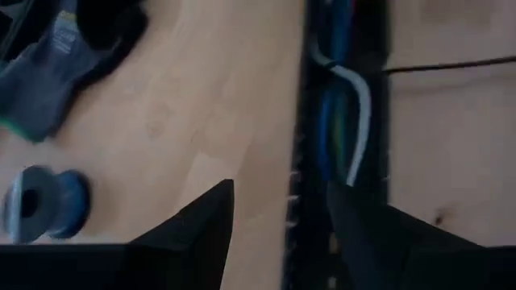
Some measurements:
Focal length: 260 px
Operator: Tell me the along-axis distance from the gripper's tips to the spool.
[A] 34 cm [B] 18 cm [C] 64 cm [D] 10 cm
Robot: [D]
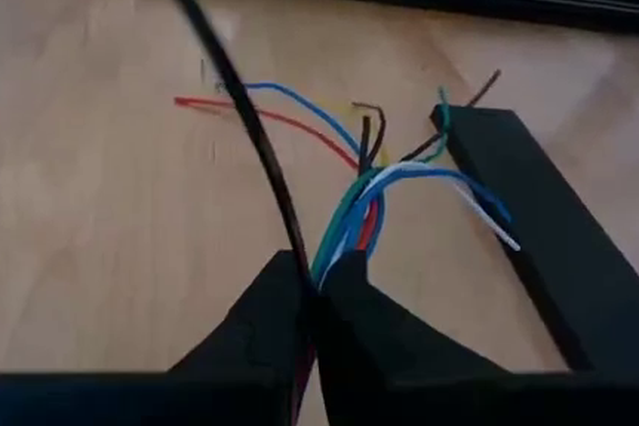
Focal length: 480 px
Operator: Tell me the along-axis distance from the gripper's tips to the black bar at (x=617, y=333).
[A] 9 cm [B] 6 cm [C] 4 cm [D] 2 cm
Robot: [B]
